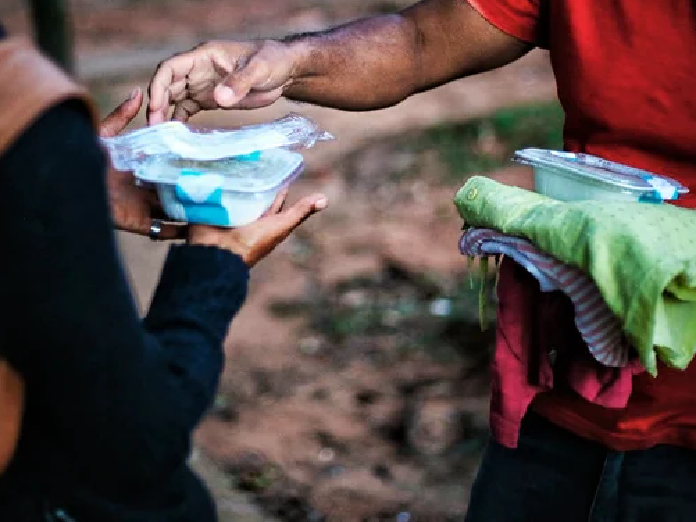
- Estimate the distance from the camera to the plastic food container at pixel column 595, row 178. Use a full sentence.
- From the lens, the plastic food container at pixel column 595, row 178 is about 146 cm away.
